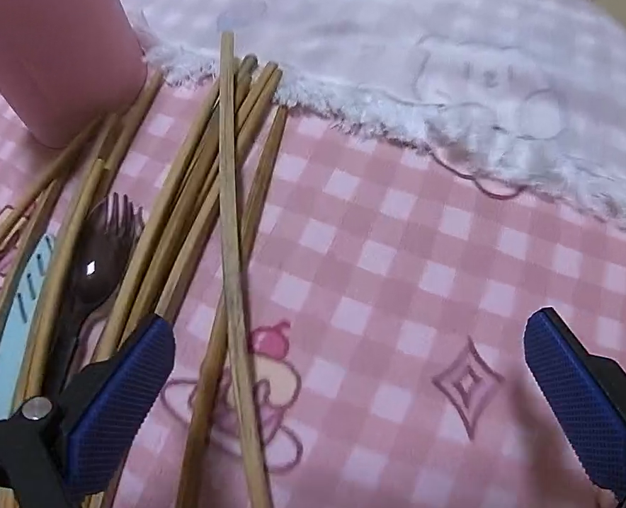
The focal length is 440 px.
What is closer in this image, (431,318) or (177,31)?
(431,318)

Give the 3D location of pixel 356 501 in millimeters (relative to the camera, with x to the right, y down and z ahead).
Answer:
(13, 84, 130)

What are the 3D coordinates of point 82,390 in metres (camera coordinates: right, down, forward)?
(-0.048, 0.030, 0.080)

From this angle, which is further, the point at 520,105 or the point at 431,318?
the point at 520,105

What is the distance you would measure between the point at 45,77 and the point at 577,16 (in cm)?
29.7

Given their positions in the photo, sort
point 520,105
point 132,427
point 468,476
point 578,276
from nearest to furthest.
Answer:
point 132,427 < point 468,476 < point 578,276 < point 520,105

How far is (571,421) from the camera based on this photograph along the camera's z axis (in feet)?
0.268

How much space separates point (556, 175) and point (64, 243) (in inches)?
8.30

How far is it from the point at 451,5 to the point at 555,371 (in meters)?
0.211

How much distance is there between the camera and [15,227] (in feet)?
0.611

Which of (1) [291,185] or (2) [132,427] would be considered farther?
(1) [291,185]

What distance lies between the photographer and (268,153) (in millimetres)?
184

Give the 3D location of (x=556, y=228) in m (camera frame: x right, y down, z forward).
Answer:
(0.099, -0.008, 0.159)

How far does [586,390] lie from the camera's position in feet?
0.249

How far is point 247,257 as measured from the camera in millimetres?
169

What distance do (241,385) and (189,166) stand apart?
9.5 cm

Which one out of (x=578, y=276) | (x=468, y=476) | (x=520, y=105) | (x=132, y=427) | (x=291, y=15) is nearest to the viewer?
(x=132, y=427)

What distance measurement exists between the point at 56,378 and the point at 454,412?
0.496 feet

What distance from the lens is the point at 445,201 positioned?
0.169 m

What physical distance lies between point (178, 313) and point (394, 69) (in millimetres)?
148

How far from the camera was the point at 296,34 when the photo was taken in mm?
212

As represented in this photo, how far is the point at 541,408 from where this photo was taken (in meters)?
0.134

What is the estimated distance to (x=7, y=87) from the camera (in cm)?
16.1
